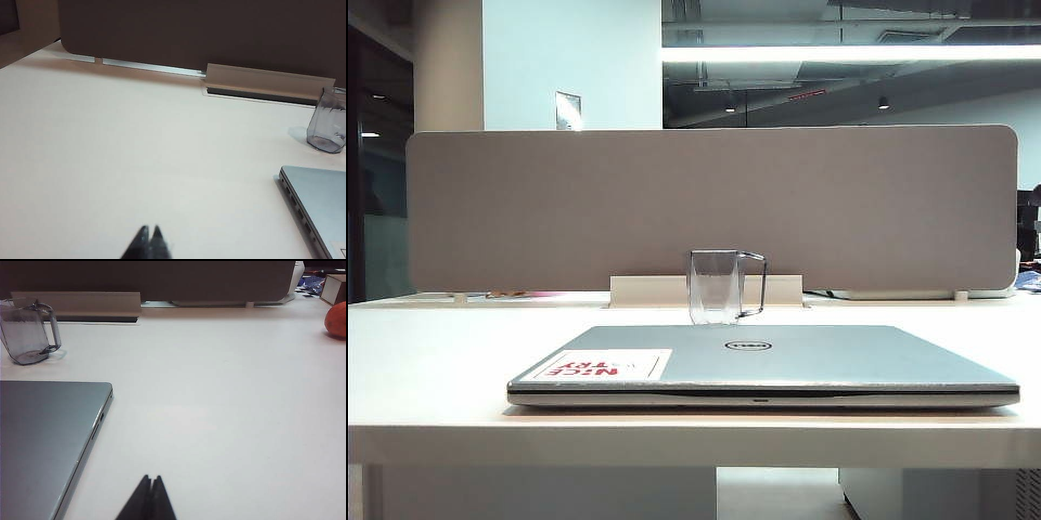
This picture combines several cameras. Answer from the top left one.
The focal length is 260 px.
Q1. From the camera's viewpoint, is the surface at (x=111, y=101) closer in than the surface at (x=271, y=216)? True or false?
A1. false

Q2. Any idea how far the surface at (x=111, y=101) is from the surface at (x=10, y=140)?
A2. 216 mm

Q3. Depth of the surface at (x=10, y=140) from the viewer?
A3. 397 mm

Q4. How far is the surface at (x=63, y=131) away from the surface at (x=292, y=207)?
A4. 366 mm

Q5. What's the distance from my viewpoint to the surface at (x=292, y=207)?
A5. 335 mm

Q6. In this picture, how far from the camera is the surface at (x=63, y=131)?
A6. 435 mm

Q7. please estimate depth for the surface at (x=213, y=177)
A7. 373 mm

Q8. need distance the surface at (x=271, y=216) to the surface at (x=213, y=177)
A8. 92 mm

